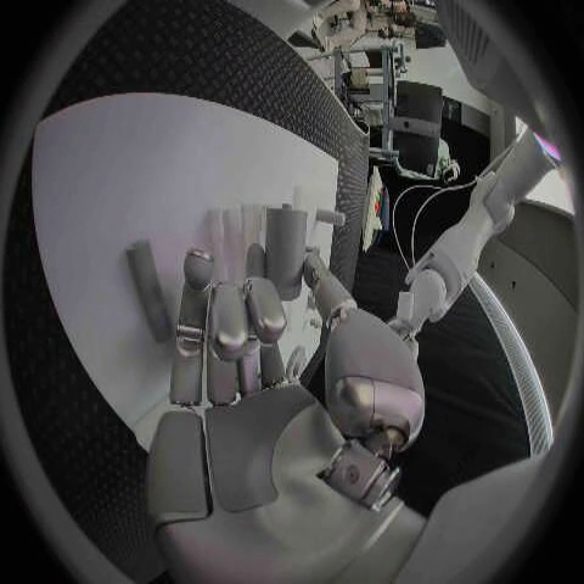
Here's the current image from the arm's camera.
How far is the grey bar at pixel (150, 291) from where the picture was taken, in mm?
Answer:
75 millimeters.
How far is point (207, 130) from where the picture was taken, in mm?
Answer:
87 millimeters.
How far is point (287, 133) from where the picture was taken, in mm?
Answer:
151 millimeters.
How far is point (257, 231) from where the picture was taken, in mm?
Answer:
138 millimeters.
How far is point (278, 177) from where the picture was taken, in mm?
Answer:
159 millimeters.
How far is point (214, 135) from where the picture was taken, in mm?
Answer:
93 millimeters.
